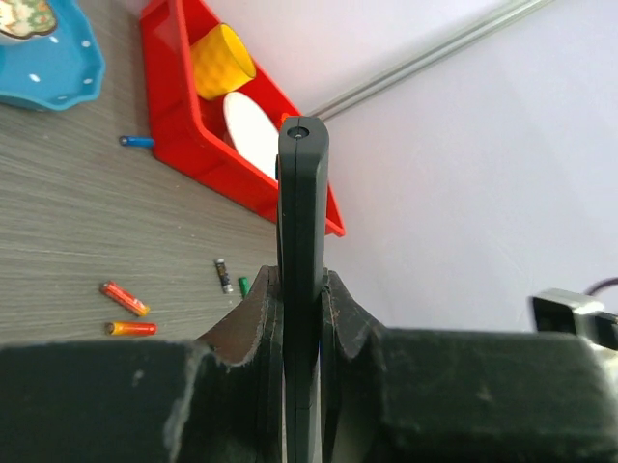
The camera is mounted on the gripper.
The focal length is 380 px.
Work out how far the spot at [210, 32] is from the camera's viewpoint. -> 55.0 cm.
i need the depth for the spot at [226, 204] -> 53.8 cm.
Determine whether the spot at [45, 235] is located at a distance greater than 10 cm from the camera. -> Yes.
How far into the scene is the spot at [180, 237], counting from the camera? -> 41.8 cm.
